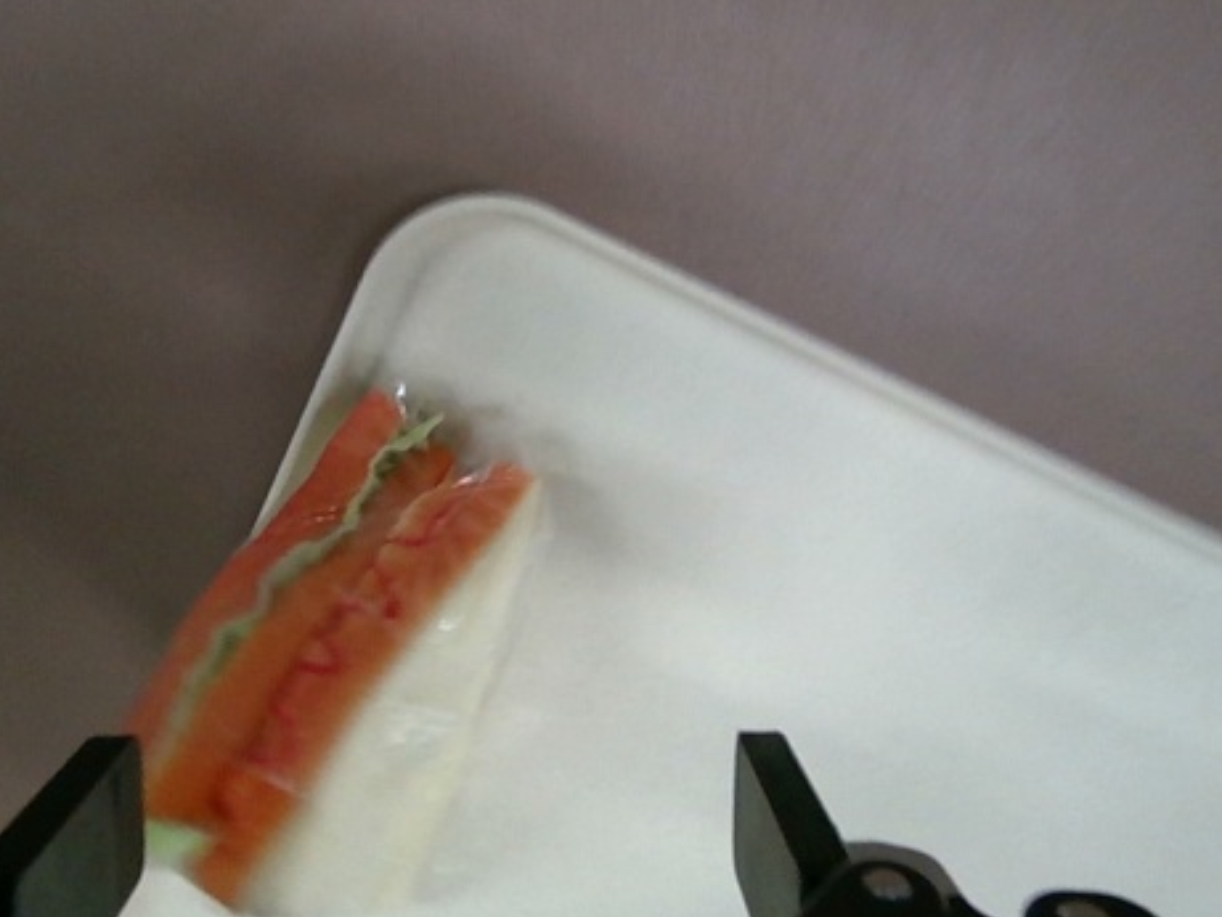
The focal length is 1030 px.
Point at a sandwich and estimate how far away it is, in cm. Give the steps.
Location: (351, 653)
Opposite edges: (217, 899), (458, 454)
Size in the image = √((458 - 217)² + (899 - 454)²) = 506 px
Actual size ≈ 11.5 cm
Depth = focal length × actual size / size in the image = 1030 × 11.5 / 506 = 23.4 cm
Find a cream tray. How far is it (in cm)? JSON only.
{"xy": [921, 573], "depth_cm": 28.0}
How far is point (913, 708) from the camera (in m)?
0.29
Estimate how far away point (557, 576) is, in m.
0.28
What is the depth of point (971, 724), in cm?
28.9
